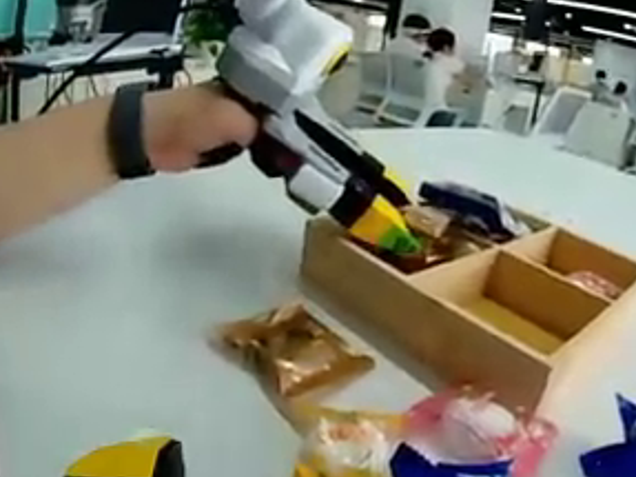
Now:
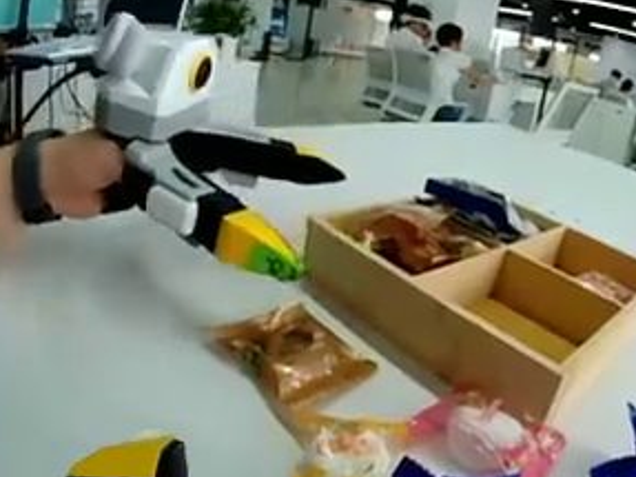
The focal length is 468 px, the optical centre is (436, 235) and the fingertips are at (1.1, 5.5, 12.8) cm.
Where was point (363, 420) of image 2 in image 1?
[361, 411]
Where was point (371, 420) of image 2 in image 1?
[369, 411]
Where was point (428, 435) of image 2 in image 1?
[424, 425]
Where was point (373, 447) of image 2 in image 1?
[371, 436]
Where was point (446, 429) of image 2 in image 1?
[441, 419]
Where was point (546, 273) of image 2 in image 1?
[537, 272]
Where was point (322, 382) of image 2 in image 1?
[321, 377]
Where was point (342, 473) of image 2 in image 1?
[342, 461]
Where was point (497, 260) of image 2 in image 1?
[489, 260]
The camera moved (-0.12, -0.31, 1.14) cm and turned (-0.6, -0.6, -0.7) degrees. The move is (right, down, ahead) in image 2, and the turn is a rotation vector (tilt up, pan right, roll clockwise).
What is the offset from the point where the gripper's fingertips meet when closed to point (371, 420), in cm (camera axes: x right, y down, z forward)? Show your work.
In image 1: (369, 411)
Lens distortion: small
With the camera's turn undone = (369, 411) rotated by (0.6, 0.6, 0.7) degrees = (372, 404)
Shift in y = 404 - 420 = -16 px
Pixels from centre = 404 - 235 = 169 px
Depth = (focal length * move down - pixels from centre * move ahead) / shift = (468 * (-0.31) - 169 * 1.14) / (-16) = (-145.08 - 192.66) / (-16) = -337.74 / (-16) = 21.1 cm
Right of the camera ≈ -3.1 cm
Down from the camera ≈ 8.9 cm
From the fingertips = (right, down, depth) - fingertips = (-3.1, 8.9, 21.1) - (1.1, 5.5, 12.8) = (-4.2, 3.4, 8.3) cm
Between the fingers? no
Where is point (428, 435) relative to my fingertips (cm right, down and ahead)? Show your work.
In image 1: (424, 425)
Lens distortion: too large to triangulate
Depth by eye ≈ 20.5 cm
Right of the camera ≈ -0.4 cm
Down from the camera ≈ 9.4 cm
From the fingertips = (right, down, depth) - fingertips = (-0.4, 9.4, 20.5) - (1.1, 5.5, 12.8) = (-1.5, 3.9, 7.7) cm
Between the fingers? no
